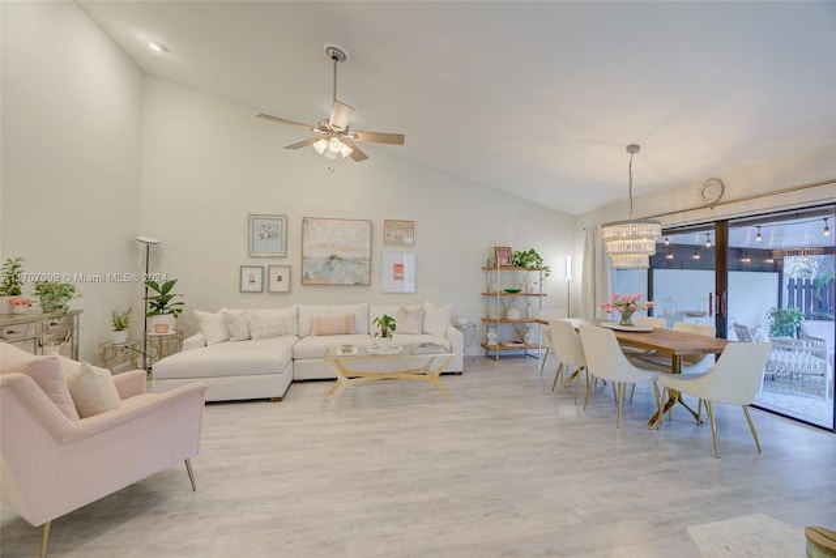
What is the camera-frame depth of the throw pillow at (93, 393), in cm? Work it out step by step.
Edge pixels: (81, 362), (101, 413)
Real size parallel to the image plane ≈ 27.6 cm
Size in pixels = √((101 − 81)² + (413 − 362)²) = 55 px
Focal length ≈ 330 px
Distance from the camera = focal length × real size / size in pixels = 330 × 27.6 / 55 = 165.6 cm
